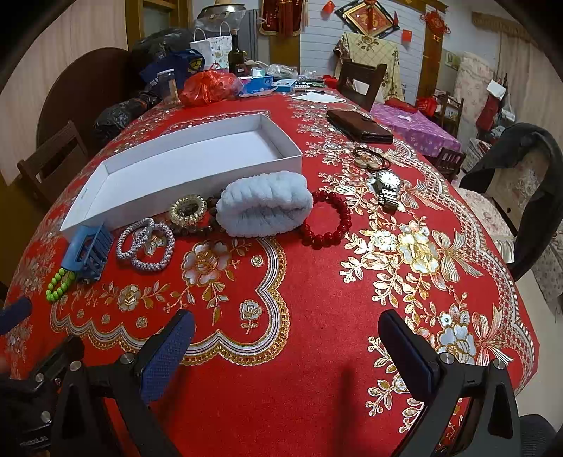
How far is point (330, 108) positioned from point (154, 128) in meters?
0.509

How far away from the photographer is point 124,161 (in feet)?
1.028

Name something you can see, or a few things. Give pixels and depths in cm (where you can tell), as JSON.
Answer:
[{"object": "gold coil hair tie", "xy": [188, 209]}, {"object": "draped chair", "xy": [524, 169]}, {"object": "bottle", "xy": [236, 56]}, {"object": "red bead bracelet", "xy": [327, 220]}, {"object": "watch", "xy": [386, 186], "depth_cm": 23.3}, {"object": "pale blue scrunchie", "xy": [264, 206], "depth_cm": 16.9}]

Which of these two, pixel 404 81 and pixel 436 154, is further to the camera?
pixel 404 81

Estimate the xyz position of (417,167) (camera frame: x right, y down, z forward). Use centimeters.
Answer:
(22.5, -13.9, 29.4)

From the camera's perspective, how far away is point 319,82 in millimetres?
848

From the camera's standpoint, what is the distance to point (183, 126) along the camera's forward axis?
447 millimetres

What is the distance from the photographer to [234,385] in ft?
0.387

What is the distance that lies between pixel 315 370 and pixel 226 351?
6.1cm

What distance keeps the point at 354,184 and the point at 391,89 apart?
3089mm

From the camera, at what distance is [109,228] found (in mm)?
204

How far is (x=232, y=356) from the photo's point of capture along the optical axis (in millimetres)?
131

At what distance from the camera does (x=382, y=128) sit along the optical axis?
0.358 m

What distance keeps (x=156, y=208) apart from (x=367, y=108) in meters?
0.776

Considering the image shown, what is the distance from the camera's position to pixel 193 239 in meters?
0.197

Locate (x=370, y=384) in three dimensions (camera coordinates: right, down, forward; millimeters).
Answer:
(57, 89, 115)

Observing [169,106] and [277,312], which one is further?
[169,106]

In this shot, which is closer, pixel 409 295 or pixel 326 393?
pixel 326 393
